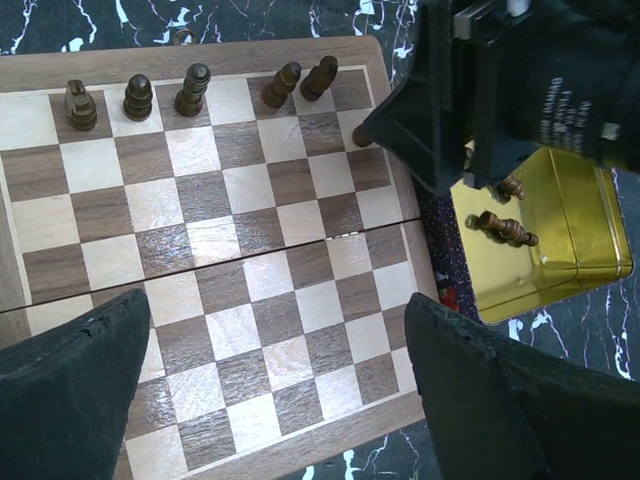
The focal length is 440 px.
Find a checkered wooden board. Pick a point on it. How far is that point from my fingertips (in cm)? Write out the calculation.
Where the fingertips would meet: at (275, 301), depth ≈ 14.9 cm
Checkered wooden board: at (276, 351), depth ≈ 28.7 cm
Ahead = object depth - fingertip depth = 28.7 - 14.9 = 13.8 cm
Right of the fingertips ≈ -0.1 cm
Down from the fingertips ≈ 4.9 cm
Total distance = √(ahead² + right² + down²) = √(13.8² + (-0.1)² + 4.9²) = 14.6 cm
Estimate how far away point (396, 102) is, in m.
0.238
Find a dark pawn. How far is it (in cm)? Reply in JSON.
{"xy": [279, 87], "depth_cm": 27.8}
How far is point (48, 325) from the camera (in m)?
0.244
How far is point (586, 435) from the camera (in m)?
0.060
